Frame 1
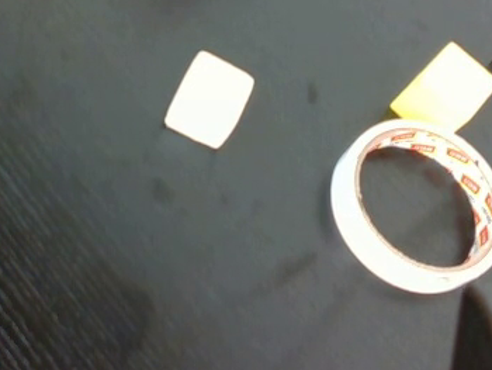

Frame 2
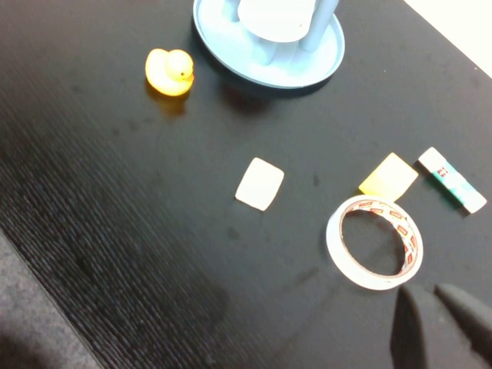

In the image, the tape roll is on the right.
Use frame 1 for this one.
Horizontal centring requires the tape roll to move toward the left.
